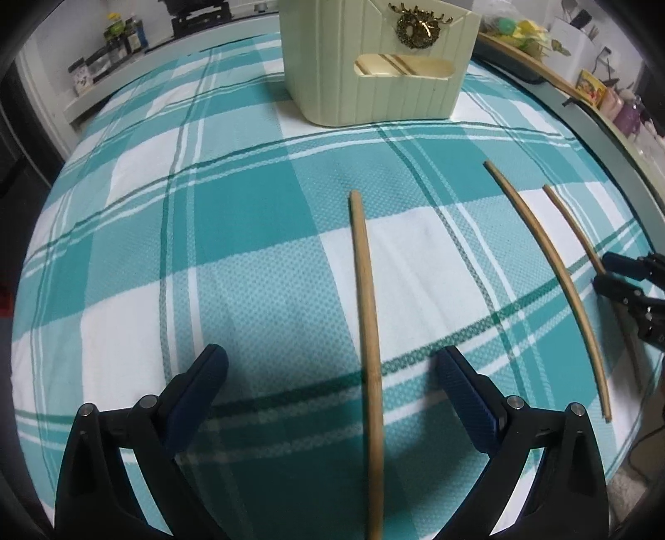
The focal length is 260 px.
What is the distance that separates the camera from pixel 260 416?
0.324 feet

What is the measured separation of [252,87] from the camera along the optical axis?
23.2 centimetres

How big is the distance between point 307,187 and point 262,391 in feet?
0.398

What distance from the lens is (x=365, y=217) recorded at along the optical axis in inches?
5.72

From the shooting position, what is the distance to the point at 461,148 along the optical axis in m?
0.182

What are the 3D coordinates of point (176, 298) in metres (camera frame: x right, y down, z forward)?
(-0.084, 0.013, 0.122)

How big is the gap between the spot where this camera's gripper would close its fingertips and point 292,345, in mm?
24

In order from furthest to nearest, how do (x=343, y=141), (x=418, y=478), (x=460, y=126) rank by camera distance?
(x=460, y=126)
(x=343, y=141)
(x=418, y=478)

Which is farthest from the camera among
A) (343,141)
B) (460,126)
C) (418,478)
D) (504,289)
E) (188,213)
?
(460,126)

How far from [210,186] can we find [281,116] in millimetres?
99

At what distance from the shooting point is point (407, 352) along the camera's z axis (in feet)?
0.368

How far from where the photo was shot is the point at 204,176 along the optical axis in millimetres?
163

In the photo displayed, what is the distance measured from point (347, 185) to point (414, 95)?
11.6 centimetres

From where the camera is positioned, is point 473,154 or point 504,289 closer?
point 504,289

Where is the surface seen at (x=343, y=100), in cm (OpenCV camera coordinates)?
(1.1, -13.5, 16.5)

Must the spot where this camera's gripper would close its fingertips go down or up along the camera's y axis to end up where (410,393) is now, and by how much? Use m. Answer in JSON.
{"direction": "down", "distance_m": 0.019}

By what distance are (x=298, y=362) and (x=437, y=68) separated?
0.241 meters

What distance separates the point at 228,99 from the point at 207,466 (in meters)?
0.321

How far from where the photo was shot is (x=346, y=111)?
6.91 inches

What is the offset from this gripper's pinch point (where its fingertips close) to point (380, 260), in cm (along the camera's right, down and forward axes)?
(2.6, -4.2, 0.3)

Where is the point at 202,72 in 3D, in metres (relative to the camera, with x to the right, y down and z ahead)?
(-0.212, -0.337, 0.285)

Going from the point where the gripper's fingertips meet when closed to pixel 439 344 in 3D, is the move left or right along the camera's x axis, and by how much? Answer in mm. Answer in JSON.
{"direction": "right", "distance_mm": 53}

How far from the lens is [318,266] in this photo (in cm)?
13.1

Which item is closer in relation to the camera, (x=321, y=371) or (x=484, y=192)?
(x=321, y=371)

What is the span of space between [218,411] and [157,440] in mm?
56

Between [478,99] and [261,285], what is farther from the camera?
[478,99]

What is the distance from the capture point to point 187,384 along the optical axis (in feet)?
0.248
